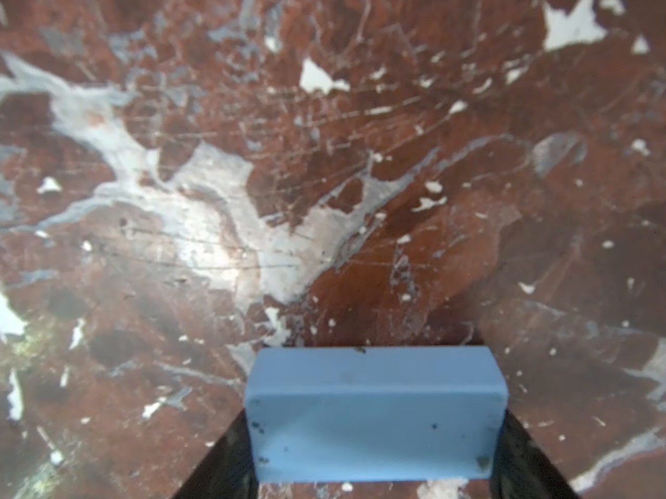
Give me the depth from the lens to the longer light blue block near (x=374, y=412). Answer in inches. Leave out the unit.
3
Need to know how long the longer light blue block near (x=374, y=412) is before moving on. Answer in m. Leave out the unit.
0.06
